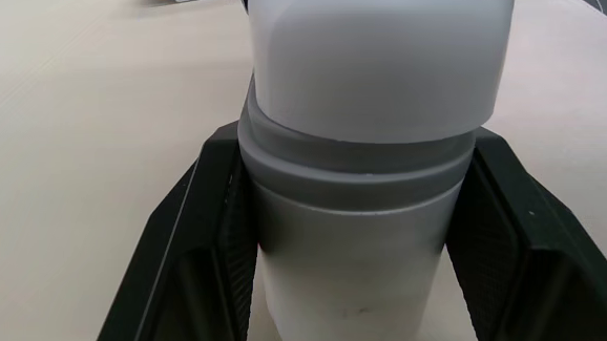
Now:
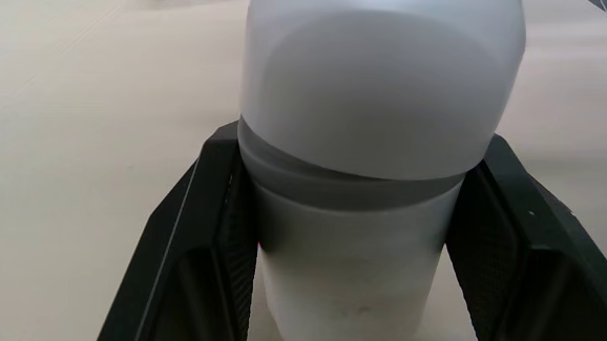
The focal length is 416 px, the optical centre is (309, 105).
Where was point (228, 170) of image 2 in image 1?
on the gripper
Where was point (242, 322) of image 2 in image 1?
on the gripper
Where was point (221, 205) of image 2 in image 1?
on the gripper
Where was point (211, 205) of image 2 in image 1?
on the gripper
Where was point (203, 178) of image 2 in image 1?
on the gripper
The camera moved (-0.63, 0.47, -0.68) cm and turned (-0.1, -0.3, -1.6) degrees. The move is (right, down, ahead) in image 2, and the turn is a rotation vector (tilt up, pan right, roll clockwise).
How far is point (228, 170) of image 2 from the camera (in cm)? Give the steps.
Match in image 1: it moves with the camera, so can't triangulate
Estimated depth: about 6.9 cm
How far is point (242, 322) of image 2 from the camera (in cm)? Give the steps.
Match in image 1: it moves with the camera, so can't triangulate
Estimated depth: about 7.0 cm
